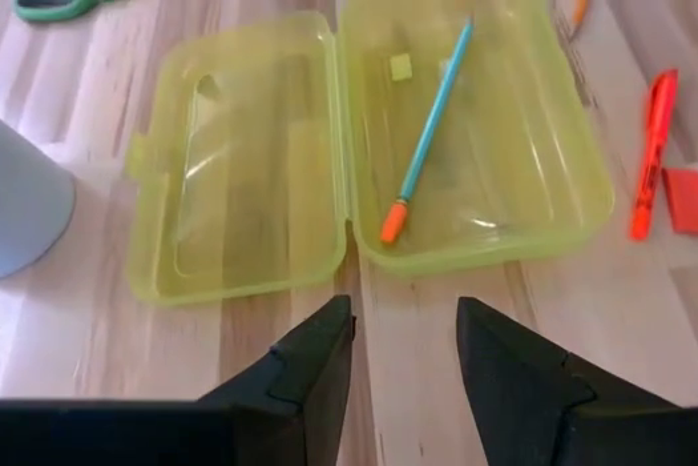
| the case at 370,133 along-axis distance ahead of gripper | 223 millimetres |
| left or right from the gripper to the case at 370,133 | left |
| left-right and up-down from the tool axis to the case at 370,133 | 13 millimetres to the left, 23 millimetres up |
